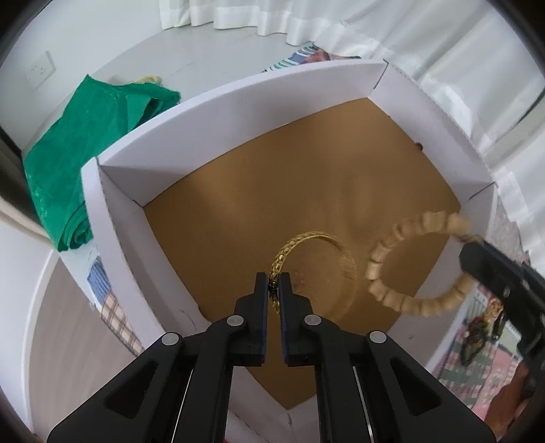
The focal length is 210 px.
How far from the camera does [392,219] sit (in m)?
0.243

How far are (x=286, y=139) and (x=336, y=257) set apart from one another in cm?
16.2

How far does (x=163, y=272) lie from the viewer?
0.162 meters

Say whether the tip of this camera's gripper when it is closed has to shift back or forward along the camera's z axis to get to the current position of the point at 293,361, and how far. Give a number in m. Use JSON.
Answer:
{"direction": "back", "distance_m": 0.067}

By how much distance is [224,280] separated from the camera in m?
0.199

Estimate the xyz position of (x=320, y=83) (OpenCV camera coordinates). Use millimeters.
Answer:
(65, -186, 225)

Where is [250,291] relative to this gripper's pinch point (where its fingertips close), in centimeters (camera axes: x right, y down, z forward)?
(-2.0, 2.9, 6.8)

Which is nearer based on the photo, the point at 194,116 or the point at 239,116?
the point at 194,116

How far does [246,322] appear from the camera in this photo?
7.6 centimetres

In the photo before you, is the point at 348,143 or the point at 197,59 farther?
the point at 197,59

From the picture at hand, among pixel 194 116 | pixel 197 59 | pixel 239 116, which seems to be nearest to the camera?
pixel 194 116

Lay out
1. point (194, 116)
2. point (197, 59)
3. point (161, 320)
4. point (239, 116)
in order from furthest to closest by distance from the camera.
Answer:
point (197, 59)
point (239, 116)
point (194, 116)
point (161, 320)

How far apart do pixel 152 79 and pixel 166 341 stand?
0.459 meters

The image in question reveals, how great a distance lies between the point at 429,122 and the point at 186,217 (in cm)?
40.8

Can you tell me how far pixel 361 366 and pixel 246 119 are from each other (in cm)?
23.9

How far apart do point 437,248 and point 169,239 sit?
1.176 feet

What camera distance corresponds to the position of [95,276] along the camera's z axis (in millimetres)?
180

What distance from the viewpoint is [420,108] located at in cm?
25.4

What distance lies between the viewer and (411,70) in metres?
0.327

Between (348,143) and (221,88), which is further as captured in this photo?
(348,143)

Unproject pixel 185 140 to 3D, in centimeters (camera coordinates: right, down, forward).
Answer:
(-8.3, -8.4, 18.2)

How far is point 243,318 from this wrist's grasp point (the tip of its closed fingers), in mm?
55

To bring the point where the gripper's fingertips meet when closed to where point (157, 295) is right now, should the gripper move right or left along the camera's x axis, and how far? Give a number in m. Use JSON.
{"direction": "left", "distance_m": 0.075}

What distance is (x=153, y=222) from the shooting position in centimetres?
20.9

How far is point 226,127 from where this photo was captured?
206 mm

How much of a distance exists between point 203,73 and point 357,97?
0.302 m

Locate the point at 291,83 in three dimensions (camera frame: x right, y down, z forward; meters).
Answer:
(0.024, -0.162, 0.200)
